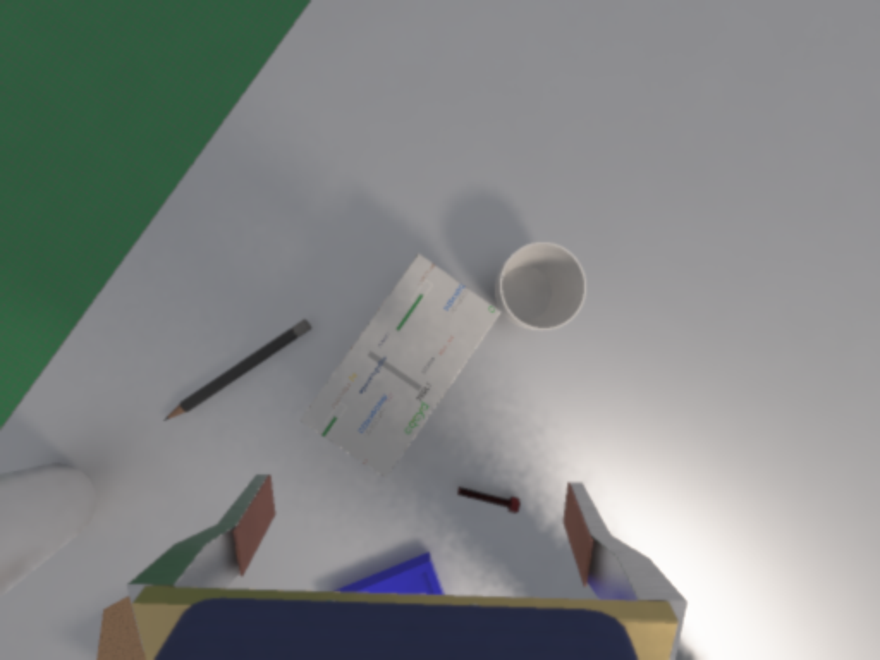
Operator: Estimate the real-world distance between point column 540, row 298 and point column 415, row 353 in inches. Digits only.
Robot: 4
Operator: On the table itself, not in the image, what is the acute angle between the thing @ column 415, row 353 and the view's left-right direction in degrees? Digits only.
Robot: 55
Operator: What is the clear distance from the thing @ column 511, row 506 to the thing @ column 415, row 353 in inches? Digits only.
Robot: 2
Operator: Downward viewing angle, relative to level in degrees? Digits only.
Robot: 85
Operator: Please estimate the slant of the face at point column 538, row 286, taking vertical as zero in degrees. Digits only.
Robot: 89
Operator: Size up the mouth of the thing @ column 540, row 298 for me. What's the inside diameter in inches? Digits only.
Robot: 2
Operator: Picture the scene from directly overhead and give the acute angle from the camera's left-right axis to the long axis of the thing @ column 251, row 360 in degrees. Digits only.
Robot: 35
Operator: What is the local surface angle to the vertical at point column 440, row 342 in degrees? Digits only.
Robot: 90
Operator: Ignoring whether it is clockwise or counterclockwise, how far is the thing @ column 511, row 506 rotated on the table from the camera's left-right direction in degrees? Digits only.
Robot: 16
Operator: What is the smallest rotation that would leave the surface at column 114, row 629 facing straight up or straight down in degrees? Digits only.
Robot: 46
